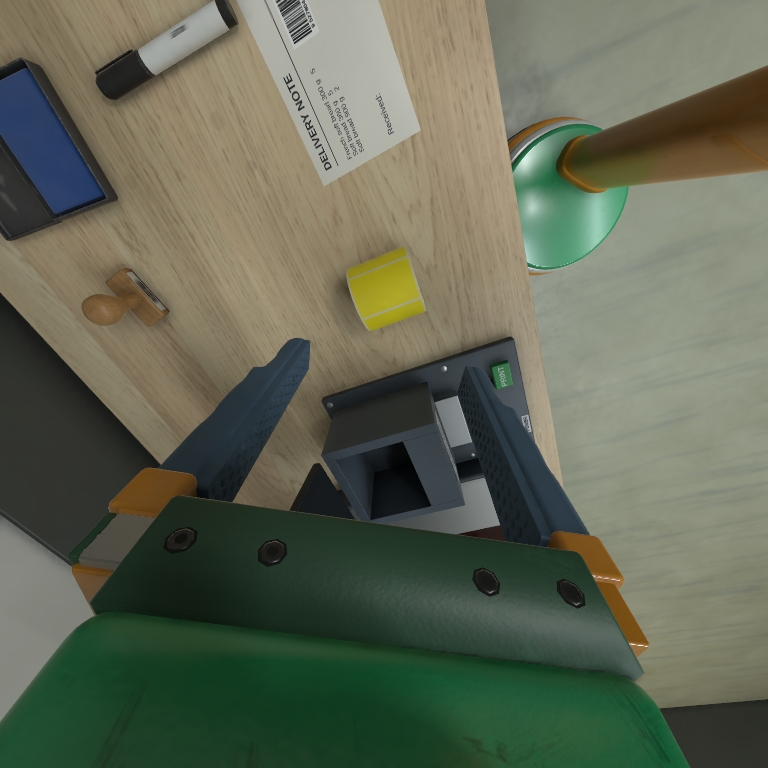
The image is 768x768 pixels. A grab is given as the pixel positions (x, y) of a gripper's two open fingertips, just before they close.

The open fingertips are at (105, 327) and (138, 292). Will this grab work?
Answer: Yes

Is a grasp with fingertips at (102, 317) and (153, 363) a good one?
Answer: No

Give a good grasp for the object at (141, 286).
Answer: [[83, 283], [140, 332]]

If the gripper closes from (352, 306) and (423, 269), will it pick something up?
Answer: Yes

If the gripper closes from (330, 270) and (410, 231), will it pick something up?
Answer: No

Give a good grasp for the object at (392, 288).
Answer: [[349, 303], [426, 274]]

